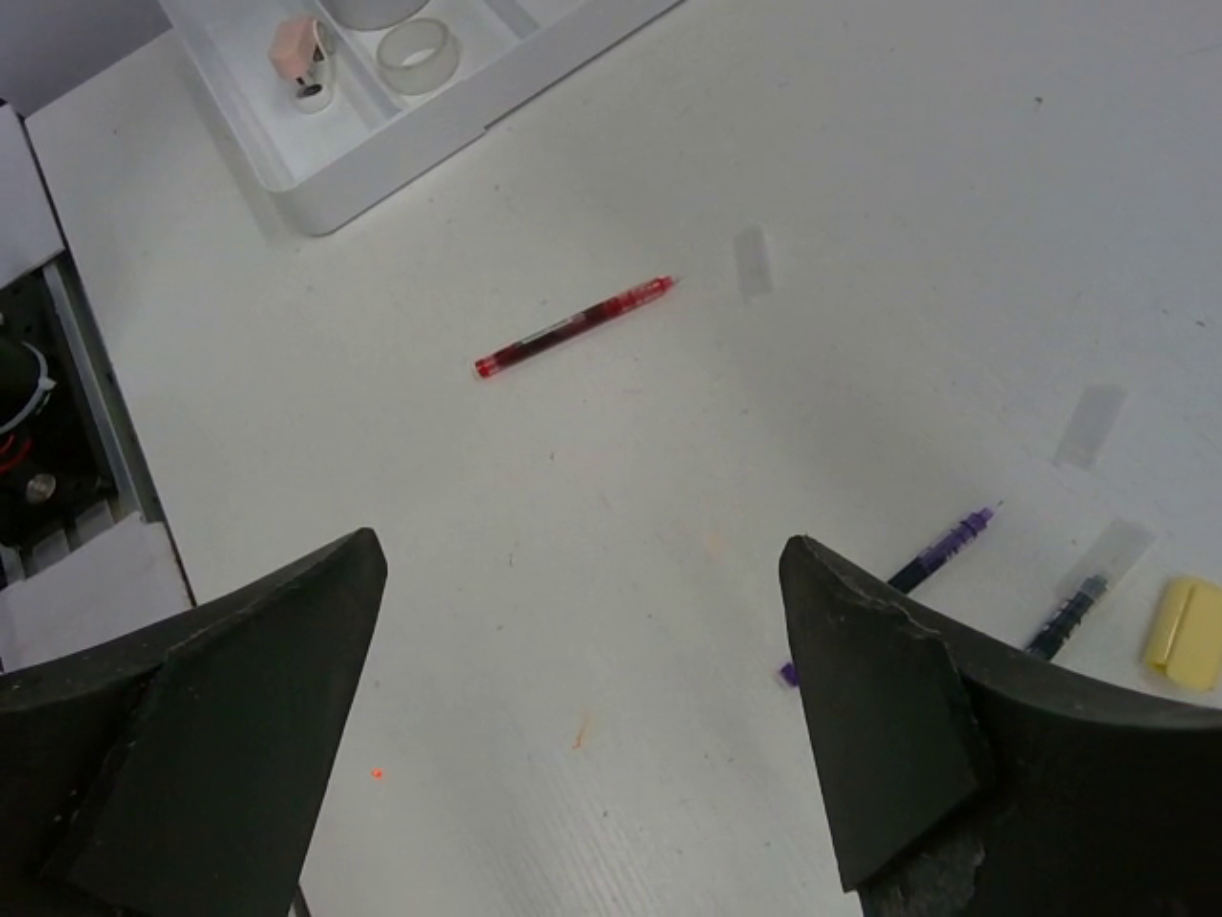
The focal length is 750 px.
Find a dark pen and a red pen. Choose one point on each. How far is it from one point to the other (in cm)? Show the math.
Dark pen: pixel (1070, 612), depth ≈ 30.4 cm
Red pen: pixel (573, 327), depth ≈ 40.5 cm
Offset across the image ≈ 24.9 cm
Depth offset = 40.5 - 30.4 = 10.1 cm
Total distance = sqrt(offset across the image^2 + depth offset^2) = sqrt(24.9^2 + 10.1^2) = 26.9 cm
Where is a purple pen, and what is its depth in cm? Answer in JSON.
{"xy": [942, 545], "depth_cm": 32.4}
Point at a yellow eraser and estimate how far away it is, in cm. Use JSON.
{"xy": [1188, 635], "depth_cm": 28.4}
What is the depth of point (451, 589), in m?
0.369
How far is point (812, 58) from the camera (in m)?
0.448
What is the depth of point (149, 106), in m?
0.566
